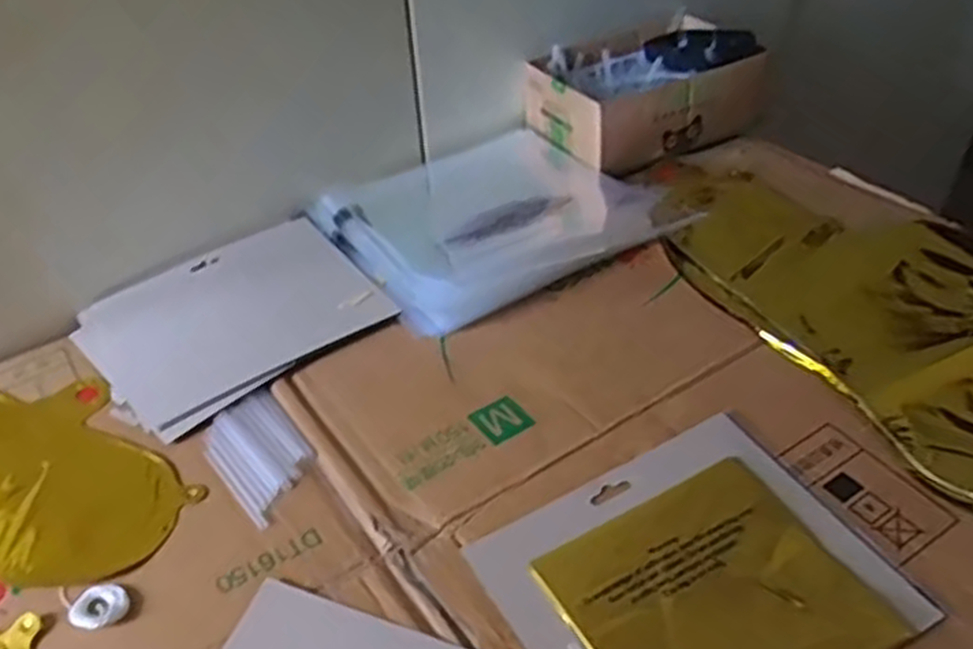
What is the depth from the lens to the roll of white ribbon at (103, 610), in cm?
45.9
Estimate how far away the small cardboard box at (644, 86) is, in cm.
77.2
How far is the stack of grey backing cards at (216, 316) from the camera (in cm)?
63.1
